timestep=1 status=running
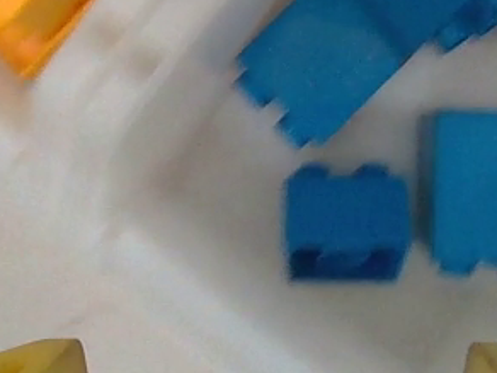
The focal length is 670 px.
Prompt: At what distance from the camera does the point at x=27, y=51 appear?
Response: 7.5 in.

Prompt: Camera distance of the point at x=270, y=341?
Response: 6.4 in.

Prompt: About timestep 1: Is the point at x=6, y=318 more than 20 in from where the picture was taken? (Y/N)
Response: N.

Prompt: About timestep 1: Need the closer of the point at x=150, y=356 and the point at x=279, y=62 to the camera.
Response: The point at x=279, y=62.

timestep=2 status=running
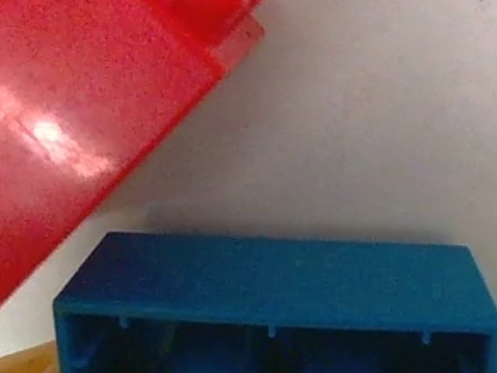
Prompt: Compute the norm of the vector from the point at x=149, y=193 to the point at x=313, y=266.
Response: 1.0 in.

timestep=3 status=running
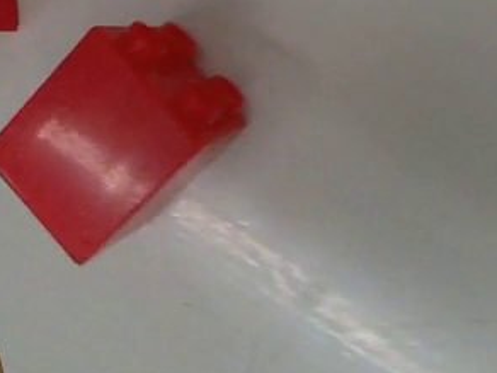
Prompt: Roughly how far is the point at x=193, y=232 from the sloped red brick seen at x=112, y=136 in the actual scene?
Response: 1.6 in.

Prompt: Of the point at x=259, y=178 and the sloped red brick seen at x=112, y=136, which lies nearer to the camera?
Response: The sloped red brick seen at x=112, y=136.

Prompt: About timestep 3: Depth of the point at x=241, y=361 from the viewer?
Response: 6.6 in.

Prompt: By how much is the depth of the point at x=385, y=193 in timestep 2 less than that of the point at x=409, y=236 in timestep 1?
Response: 3.0 in.

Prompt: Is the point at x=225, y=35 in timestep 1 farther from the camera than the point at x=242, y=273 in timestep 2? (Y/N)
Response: Y.

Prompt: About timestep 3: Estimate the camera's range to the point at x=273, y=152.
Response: 6.1 in.

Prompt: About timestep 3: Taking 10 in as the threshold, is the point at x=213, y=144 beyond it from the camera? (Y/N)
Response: N.

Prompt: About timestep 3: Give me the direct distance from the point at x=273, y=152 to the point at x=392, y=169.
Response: 1.1 in.

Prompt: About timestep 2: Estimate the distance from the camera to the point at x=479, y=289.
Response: 3.0 in.

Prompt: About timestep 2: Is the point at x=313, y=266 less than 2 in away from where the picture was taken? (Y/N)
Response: N.

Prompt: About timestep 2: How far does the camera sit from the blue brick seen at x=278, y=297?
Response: 3.0 in.

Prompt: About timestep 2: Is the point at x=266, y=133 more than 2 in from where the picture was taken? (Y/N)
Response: Y.

